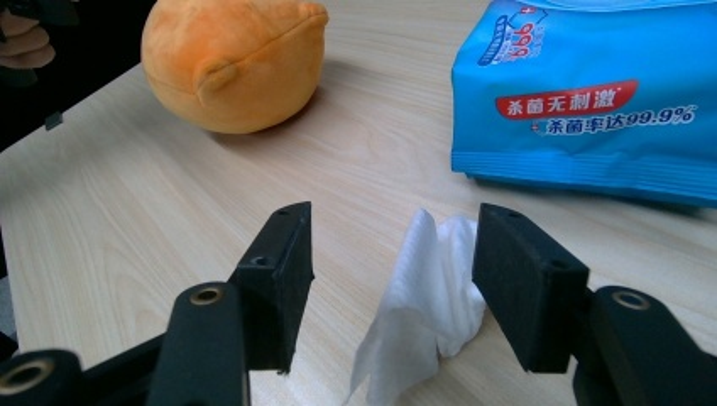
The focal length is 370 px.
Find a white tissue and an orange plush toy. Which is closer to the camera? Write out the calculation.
White tissue: pixel (428, 315), depth: about 13.8 cm
Orange plush toy: pixel (232, 51), depth: about 23.2 cm
Comparison: 13.8 < 23.2
Closer: white tissue
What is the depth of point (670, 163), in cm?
13.7
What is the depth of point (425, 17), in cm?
34.8
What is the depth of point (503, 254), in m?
0.09
